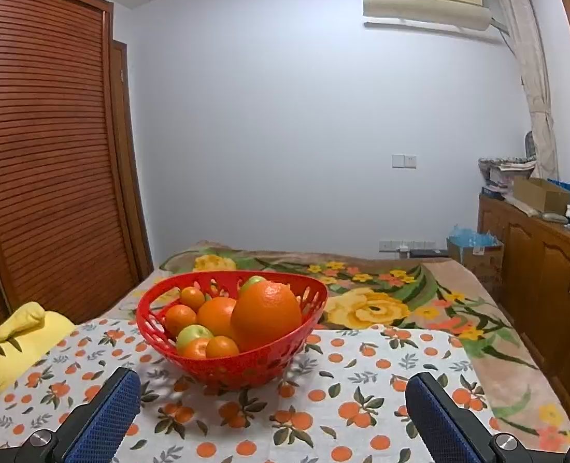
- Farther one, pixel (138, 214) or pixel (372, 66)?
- Pixel (138, 214).
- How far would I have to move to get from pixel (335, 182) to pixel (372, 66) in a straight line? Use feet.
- 2.9 ft.
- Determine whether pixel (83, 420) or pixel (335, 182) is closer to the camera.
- Pixel (83, 420).
